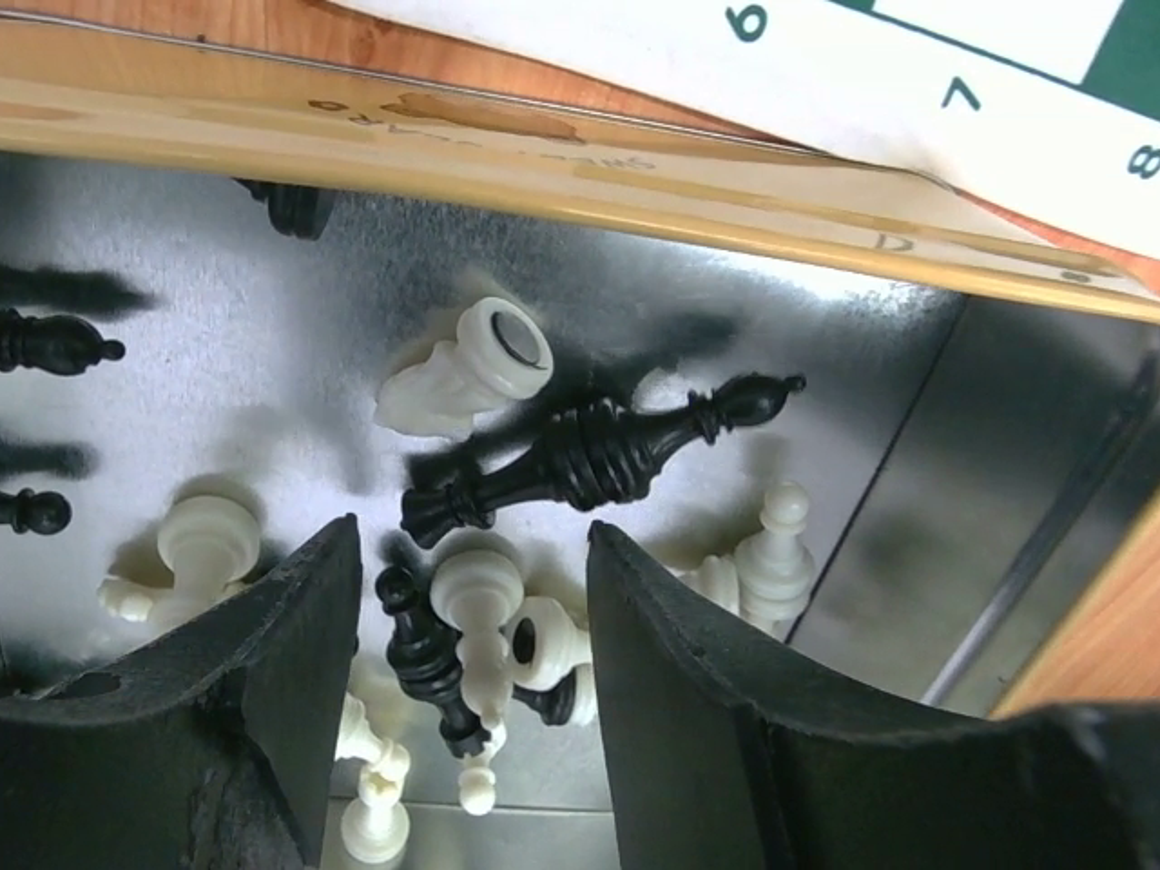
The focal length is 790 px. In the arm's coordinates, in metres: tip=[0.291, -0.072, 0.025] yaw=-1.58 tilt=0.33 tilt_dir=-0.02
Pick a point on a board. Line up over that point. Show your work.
Board: at (1057, 104)
Spot straight below the gripper: (474, 508)
Error right in the image ≈ 0.093 m
Error up in the image ≈ 0.076 m
Image right, in the arm's axes = (cos(yaw), sin(yaw)) = (cos(-1.58), sin(-1.58)) = (-0.009, -1.000)
Image up, in the arm's axes = (-sin(yaw), cos(yaw)) = (1.000, -0.009)
Move = error right × image right + error up × image up = 0.093 × (-0.009, -1.000) + 0.076 × (1.000, -0.009) = (0.075, -0.094) m
New position = tip + move = (0.291, -0.072) + (0.075, -0.094) = (0.366, -0.166) m
Distance to move = √(0.075² + (-0.094)²) = 0.120 m
Lined up before the move (within 0.02 m)? 0.120 ≥ 0.02, so no
